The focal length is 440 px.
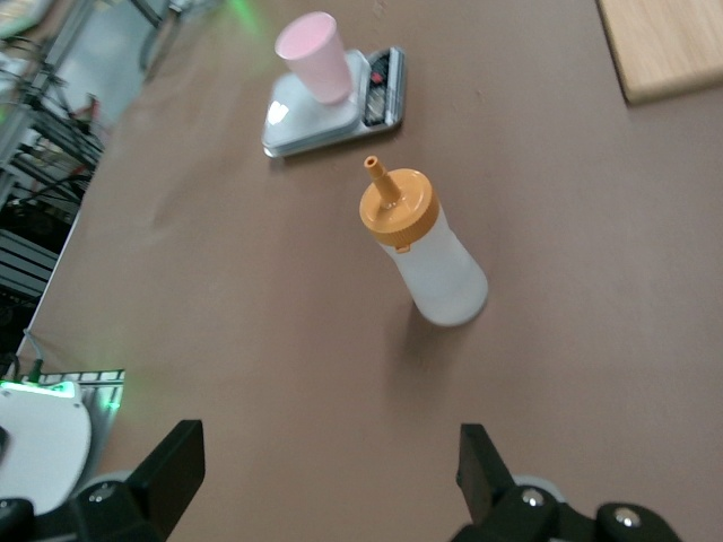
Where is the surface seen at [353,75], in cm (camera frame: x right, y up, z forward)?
(-1.5, 26.6, 58.5)

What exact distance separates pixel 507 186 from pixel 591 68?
0.559 feet

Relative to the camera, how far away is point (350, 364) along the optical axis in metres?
0.438

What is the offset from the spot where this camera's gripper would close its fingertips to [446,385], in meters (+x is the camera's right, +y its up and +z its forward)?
(0.084, -0.041, 0.226)

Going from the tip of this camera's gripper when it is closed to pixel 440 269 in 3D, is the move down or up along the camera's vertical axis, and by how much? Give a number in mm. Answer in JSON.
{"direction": "up", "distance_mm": 62}

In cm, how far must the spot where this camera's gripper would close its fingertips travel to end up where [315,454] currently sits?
27.3

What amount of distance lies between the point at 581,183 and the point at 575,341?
160 mm

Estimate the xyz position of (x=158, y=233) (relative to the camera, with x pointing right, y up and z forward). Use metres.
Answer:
(-0.318, 0.062, 0.674)

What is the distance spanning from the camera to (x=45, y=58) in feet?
4.587

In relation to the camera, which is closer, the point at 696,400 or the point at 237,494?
the point at 696,400

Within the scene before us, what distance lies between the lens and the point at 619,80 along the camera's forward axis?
0.455 m

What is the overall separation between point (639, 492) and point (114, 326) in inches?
25.12

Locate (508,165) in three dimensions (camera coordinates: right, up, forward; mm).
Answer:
(154, 115, 465)

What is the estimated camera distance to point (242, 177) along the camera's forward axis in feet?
2.127

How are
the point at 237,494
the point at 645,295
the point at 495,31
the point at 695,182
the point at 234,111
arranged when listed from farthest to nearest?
the point at 234,111 → the point at 495,31 → the point at 237,494 → the point at 695,182 → the point at 645,295

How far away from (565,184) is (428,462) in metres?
0.292

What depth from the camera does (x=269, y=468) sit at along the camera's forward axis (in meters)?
0.424

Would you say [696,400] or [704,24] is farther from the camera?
[704,24]

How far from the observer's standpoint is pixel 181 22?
1014 millimetres

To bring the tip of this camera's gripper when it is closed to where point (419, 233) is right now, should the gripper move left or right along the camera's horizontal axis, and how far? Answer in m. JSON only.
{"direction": "right", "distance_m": 0.048}

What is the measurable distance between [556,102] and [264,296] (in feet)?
1.303

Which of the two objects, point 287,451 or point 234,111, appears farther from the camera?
point 234,111

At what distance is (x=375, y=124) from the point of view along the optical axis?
1.798 feet

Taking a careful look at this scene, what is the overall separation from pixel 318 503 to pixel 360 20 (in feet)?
2.271

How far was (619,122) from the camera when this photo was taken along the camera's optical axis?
43.3 centimetres

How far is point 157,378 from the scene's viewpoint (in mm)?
540

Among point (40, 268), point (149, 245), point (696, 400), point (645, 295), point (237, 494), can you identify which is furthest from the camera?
point (40, 268)
